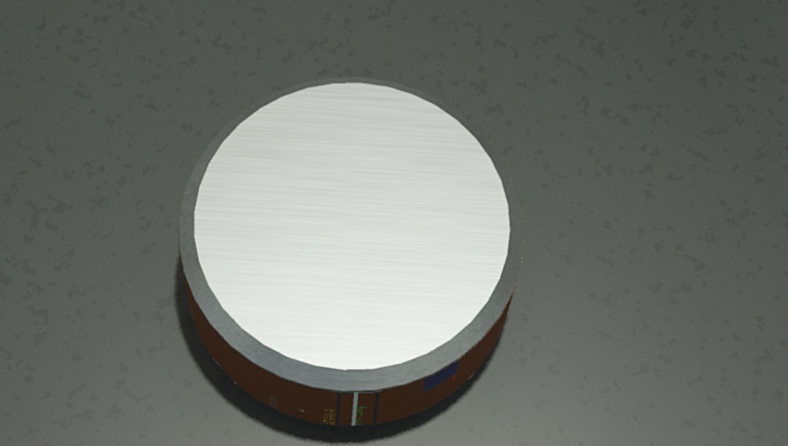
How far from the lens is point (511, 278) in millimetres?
415

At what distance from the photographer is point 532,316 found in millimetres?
445

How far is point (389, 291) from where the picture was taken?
1.341 feet

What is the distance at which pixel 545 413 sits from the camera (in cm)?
43.4

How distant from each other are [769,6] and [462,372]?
0.151 m

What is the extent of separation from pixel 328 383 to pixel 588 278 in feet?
0.283

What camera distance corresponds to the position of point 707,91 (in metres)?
0.476

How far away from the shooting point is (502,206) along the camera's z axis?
0.419 m

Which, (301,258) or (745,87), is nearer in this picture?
(301,258)

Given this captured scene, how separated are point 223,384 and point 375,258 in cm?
5.5

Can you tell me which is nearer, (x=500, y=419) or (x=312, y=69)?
(x=500, y=419)

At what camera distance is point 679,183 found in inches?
18.26

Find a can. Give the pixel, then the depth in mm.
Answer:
(350, 250), 413 mm

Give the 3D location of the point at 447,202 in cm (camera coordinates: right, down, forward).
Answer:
(1.3, -0.5, 41.9)

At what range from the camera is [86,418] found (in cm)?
42.8

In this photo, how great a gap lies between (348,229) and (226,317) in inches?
1.45

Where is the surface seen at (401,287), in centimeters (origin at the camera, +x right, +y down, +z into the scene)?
(0.2, 1.5, 40.9)

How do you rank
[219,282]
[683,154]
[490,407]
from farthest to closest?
[683,154], [490,407], [219,282]
